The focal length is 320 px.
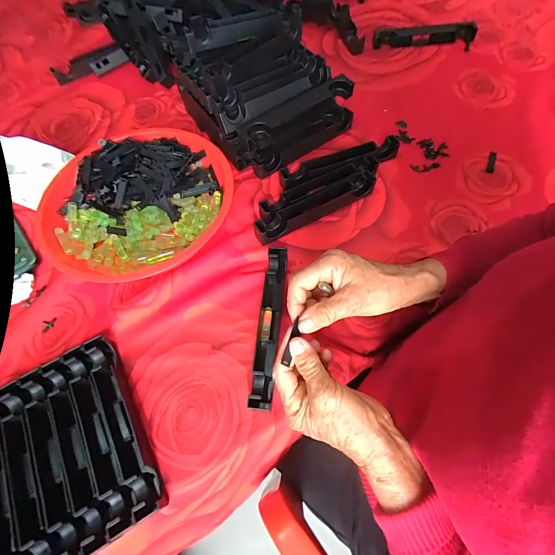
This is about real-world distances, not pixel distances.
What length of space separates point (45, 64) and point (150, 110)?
1.083ft

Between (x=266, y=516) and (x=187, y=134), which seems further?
(x=187, y=134)

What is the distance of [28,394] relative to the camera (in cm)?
36.6

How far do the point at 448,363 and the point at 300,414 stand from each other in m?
0.13

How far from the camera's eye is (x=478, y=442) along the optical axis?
0.19 metres

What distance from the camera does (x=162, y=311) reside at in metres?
0.41

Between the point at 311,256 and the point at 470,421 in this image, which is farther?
the point at 311,256

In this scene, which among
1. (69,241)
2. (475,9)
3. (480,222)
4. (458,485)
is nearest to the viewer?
(458,485)

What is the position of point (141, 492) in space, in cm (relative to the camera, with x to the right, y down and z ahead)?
(-13.2, 20.9, 31.0)

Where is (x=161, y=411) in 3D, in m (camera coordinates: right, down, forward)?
(-0.131, 0.151, 0.361)

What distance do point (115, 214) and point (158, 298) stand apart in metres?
0.13

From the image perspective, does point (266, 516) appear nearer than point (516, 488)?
No

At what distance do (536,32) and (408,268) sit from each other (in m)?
0.73

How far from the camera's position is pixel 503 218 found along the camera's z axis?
1.507ft

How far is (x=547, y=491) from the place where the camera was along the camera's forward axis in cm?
15.3

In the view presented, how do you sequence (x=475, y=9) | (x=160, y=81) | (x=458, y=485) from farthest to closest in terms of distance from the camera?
(x=475, y=9) → (x=160, y=81) → (x=458, y=485)

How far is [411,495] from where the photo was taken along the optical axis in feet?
0.77

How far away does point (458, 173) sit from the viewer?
0.51 meters

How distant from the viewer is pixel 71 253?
40.7 centimetres

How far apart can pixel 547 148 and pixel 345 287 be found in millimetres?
484

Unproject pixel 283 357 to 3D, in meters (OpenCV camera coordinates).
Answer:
(0.005, 0.072, 0.288)

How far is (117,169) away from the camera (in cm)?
43.5
